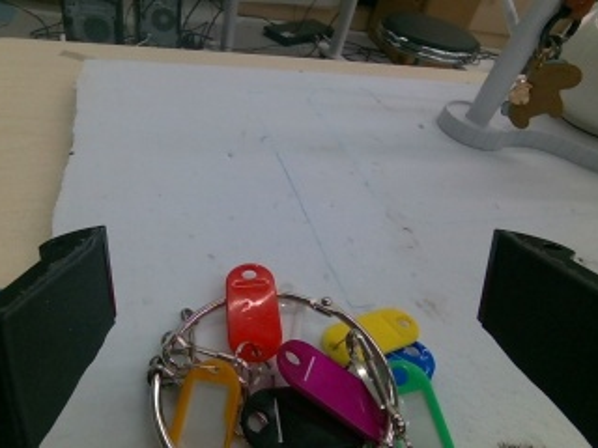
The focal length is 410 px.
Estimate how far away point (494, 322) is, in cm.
9.5
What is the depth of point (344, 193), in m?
0.263
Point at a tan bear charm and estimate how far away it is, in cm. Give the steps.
Pixel: (554, 75)
Edge pixels: (521, 82), (563, 106)
Apparent size = √((563 − 521)² + (106 − 82)²) = 48 px
Real size ≈ 3.6 cm
Depth = focal length × real size ÷ apparent size = 410 × 3.6 ÷ 48 = 30.8 cm
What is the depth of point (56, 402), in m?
0.067
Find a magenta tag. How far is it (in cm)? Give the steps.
Pixel: (314, 376)
Edge pixels: (279, 349), (381, 423)
Apparent size = √((381 − 279)² + (423 − 349)²) = 126 px
Real size ≈ 4.3 cm
Depth = focal length × real size ÷ apparent size = 410 × 4.3 ÷ 126 = 14.0 cm
